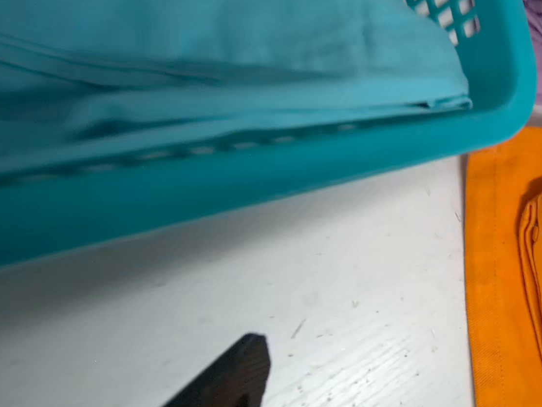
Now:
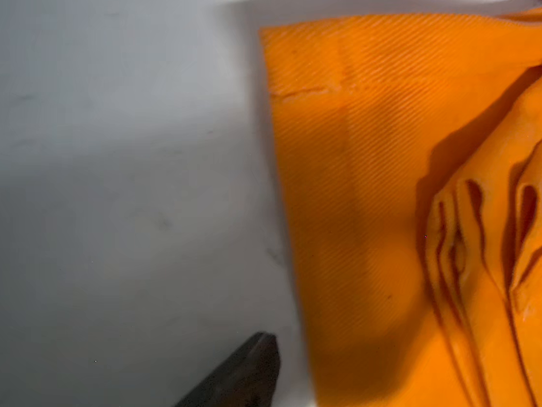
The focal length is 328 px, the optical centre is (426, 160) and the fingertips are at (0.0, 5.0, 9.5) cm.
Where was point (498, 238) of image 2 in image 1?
out of view
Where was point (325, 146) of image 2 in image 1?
[486, 173]
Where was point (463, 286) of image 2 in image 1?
[534, 250]
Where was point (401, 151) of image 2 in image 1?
[515, 180]
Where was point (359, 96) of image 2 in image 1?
[501, 155]
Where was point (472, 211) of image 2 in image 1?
out of view
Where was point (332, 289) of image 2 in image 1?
[479, 235]
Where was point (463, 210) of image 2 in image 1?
[540, 211]
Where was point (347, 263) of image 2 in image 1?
[487, 224]
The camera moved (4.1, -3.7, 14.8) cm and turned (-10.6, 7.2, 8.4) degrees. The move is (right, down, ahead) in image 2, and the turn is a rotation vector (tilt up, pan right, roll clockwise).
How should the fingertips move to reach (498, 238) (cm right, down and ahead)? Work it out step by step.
Match in image 1: out of view, so can't triangulate
Depth by eye ~ 12.2 cm
Right of the camera ~ 2.7 cm
Down from the camera ~ 2.7 cm
From the fingertips = (right, down, depth) - fingertips = (2.7, 2.7, 12.2) - (0.0, 5.0, 9.5) = (2.7, -2.3, 2.7) cm
Would the fingertips close on that exact spot? no
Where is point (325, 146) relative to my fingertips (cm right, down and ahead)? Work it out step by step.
Match in image 1: (486, 173)
Lens distortion: small
Without the rotation = (486, 173) rotated by (10.6, -7.2, -8.4) degrees = (441, 106)
Disparity in x = 441 - 325 = 116 px
Pixels from centre = 441 - 426 = 15 px
Depth = (focal length * move right - pixels from centre * move ahead) / disparity = (328 * 4.1 - 15 * 14.8) / 116 = (1344.8 - 222) / 116 = 1122.8 / 116 = 9.7 cm
Right of the camera = (x - centre x) * depth / focal length = (325 - 426) * 9.7 / 328 = -3.0 cm
Down from the camera = (y - centre y) * depth / focal length = (146 - 160) * 9.7 / 328 = -0.4 cm
From the fingertips = (right, down, depth) - fingertips = (-3.0, -0.4, 9.7) - (0.0, 5.0, 9.5) = (-3.0, -5.4, 0.2) cm
Would the fingertips close on that exact spot? no
